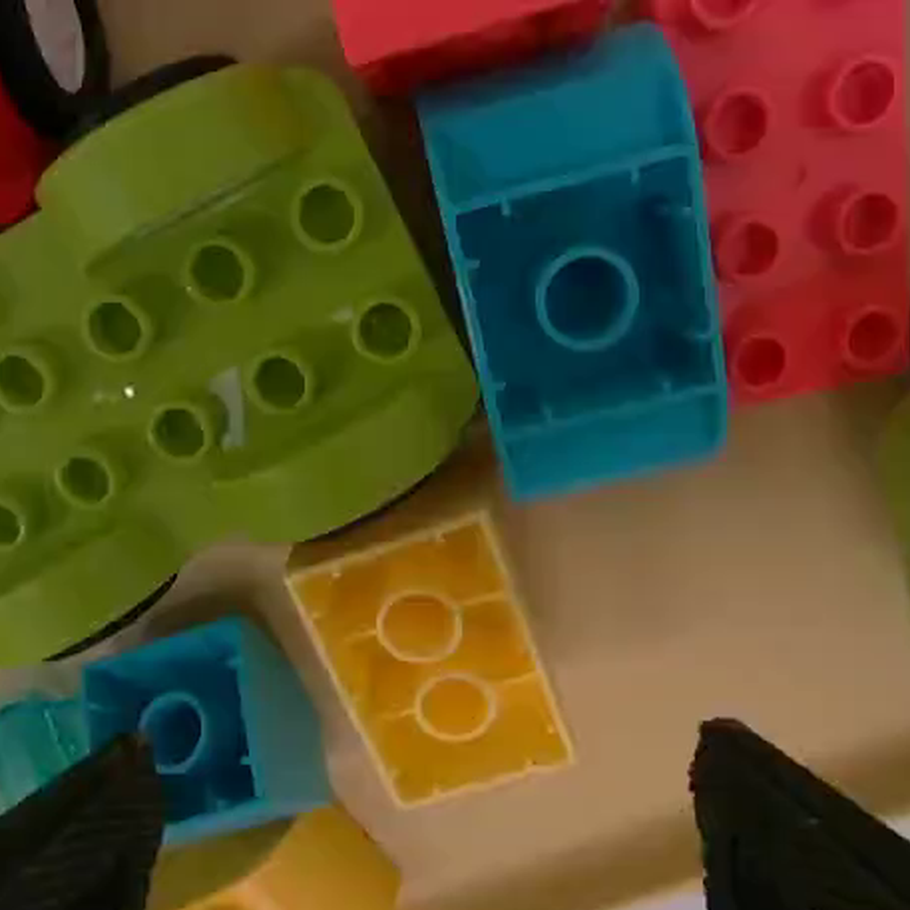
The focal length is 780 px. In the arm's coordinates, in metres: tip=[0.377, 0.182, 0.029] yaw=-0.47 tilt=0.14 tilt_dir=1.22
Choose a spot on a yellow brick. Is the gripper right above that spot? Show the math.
Yellow brick: pixel (429, 654)
Going straight down, the gripper lands at: (431, 643)
Gap right in the picture ~ 0.000 m
Gap up in the picture ~ -0.002 m
Picture right, in the arm's axes = (cos(yaw), sin(yaw)) = (cos(-0.47), sin(-0.47)) = (0.892, -0.453)
Picture up, in the arm's axes = (-sin(yaw), cos(yaw)) = (0.453, 0.892)
Move = gap right * picture right + gap up * picture up = 0.000 * (0.892, -0.453) + (-0.002) * (0.453, 0.892) = (-0.001, -0.002) m
Target = tip + move = (0.377, 0.182) + (-0.001, -0.002) = (0.376, 0.180) m
Length of the move = sqrt((-0.001)**2 + (-0.002)**2) = 0.002 m
Lined up (within 0.02 m)? 0.002 < 0.02, so yes
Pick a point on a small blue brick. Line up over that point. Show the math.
Small blue brick: pixel (220, 727)
Going straight down, the gripper lands at: (431, 643)
Gap right in the picture ~ -0.036 m
Gap up in the picture ~ -0.019 m
Picture right, in the arm's axes = (cos(yaw), sin(yaw)) = (cos(-0.47), sin(-0.47)) = (0.892, -0.453)
Picture up, in the arm's axes = (-sin(yaw), cos(yaw)) = (0.453, 0.892)
Move = gap right * picture right + gap up * picture up = -0.036 * (0.892, -0.453) + (-0.019) * (0.453, 0.892) = (-0.041, -0.001) m
Target = tip + move = (0.377, 0.182) + (-0.041, -0.001) = (0.336, 0.181) m
Length of the move = sqrt((-0.041)**2 + (-0.001)**2) = 0.041 m
Lined up already (within 0.02 m)? 0.041 >= 0.02, so no
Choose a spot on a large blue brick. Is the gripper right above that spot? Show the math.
Large blue brick: pixel (578, 261)
Going straight down, the gripper lands at: (431, 643)
Gap right in the picture ~ 0.021 m
Gap up in the picture ~ 0.058 m
Picture right, in the arm's axes = (cos(yaw), sin(yaw)) = (cos(-0.47), sin(-0.47)) = (0.892, -0.453)
Picture up, in the arm's axes = (-sin(yaw), cos(yaw)) = (0.453, 0.892)
Move = gap right * picture right + gap up * picture up = 0.021 * (0.892, -0.453) + 0.058 * (0.453, 0.892) = (0.045, 0.042) m
Target = tip + move = (0.377, 0.182) + (0.045, 0.042) = (0.422, 0.224) m
Length of the move = sqrt(0.045**2 + 0.042**2) = 0.062 m
Lined up (within 0.02 m)? 0.062 >= 0.02, so no
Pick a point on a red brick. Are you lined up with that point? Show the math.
Red brick: pixel (797, 190)
Going straight down, the gripper lands at: (431, 643)
Gap right in the picture ~ 0.051 m
Gap up in the picture ~ 0.067 m
Picture right, in the arm's axes = (cos(yaw), sin(yaw)) = (cos(-0.47), sin(-0.47)) = (0.892, -0.453)
Picture up, in the arm's axes = (-sin(yaw), cos(yaw)) = (0.453, 0.892)
Move = gap right * picture right + gap up * picture up = 0.051 * (0.892, -0.453) + 0.067 * (0.453, 0.892) = (0.076, 0.037) m
Target = tip + move = (0.377, 0.182) + (0.076, 0.037) = (0.453, 0.219) m
Length of the move = sqrt(0.076**2 + 0.037**2) = 0.085 m
Lined up (within 0.02 m)? 0.085 >= 0.02, so no
